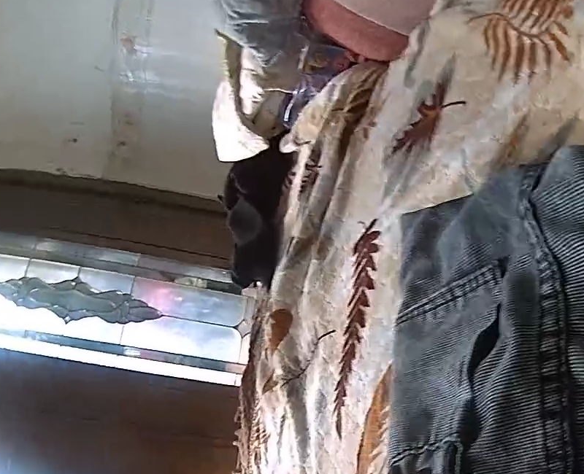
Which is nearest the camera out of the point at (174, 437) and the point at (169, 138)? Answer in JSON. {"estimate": "point at (174, 437)"}
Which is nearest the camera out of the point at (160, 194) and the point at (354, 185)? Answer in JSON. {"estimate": "point at (354, 185)"}
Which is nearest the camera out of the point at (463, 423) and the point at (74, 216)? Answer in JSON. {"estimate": "point at (463, 423)"}
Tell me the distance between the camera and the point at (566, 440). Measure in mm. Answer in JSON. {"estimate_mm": 112}
